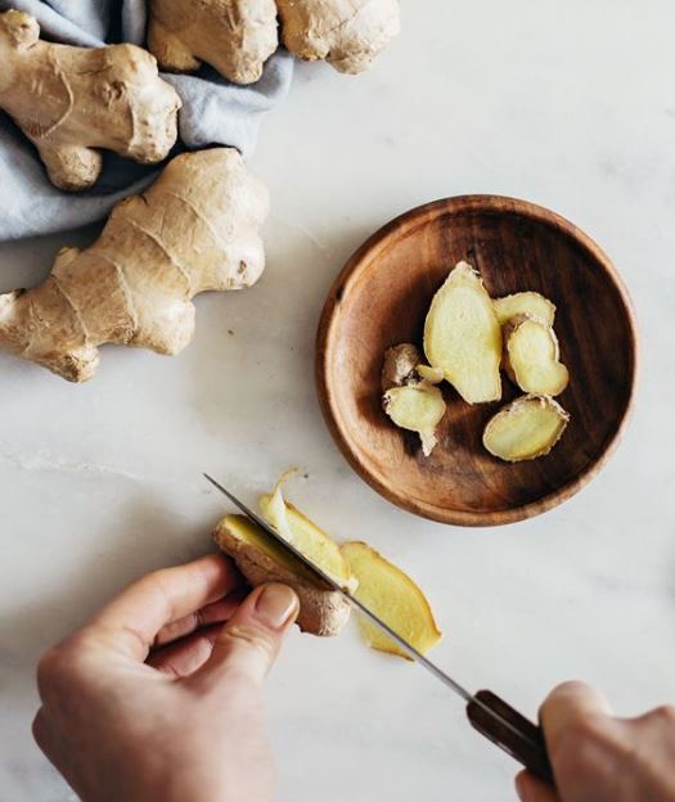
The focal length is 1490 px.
Operator: What's the biggest dimension of the sliced ginger piece at (466, 336) in cm? Tell me briefly.
Robot: Maybe 5.6 cm.
Operator: What's the actual width across the sliced ginger piece at (466, 336) in cm? Tell me briefly.
Robot: About 3.1 cm, judging by the image.
Operator: Width of the wooden bowl at (399, 316) greater than 6 cm? Return a boolean.
Robot: true
Operator: Please compare the knife at (478, 702) and the wooden bowl at (399, 316) and say which is nearer to the camera. Tell me briefly.
Robot: Looks like the knife.
Operator: How far into the scene is the sliced ginger piece at (466, 336), counting from the camera in cm? Tell me briefly.
Robot: 60.7 cm from the camera.
